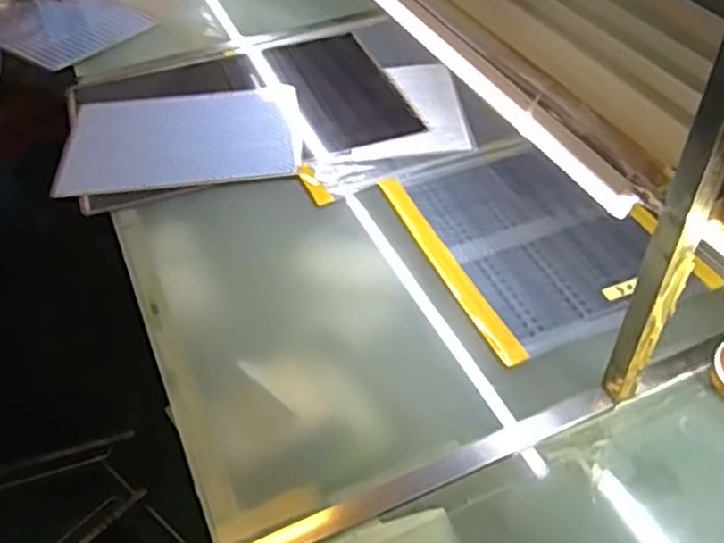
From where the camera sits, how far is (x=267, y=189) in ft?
3.898

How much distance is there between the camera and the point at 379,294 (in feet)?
3.444

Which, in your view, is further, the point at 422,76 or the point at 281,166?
the point at 422,76

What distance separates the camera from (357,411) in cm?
91.8

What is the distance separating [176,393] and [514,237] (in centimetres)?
55.7

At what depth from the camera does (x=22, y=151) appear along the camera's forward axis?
1622 millimetres

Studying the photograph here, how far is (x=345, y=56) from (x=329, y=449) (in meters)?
1.119

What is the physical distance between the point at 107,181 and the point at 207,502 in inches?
23.81

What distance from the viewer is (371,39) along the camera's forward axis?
59.91 inches

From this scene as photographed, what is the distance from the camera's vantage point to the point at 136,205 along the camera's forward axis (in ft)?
3.793

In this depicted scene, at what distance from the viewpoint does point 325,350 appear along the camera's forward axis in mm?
981

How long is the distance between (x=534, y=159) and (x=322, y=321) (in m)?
0.484

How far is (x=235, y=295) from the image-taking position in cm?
105.1

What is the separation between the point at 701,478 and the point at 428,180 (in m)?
0.614

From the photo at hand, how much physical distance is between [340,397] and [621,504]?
2.276ft

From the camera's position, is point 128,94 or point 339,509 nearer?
point 339,509

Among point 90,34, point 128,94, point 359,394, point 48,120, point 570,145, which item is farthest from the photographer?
point 90,34

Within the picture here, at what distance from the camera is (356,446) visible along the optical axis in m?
0.880

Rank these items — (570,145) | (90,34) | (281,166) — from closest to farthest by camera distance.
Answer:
(570,145) → (281,166) → (90,34)

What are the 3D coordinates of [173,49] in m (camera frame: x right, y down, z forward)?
(-0.414, -0.487, 1.537)

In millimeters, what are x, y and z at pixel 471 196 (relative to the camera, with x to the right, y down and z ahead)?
(182, -125, 1162)

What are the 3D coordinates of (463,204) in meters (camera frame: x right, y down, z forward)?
(0.167, -0.109, 1.147)

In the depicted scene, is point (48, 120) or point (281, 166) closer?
point (281, 166)
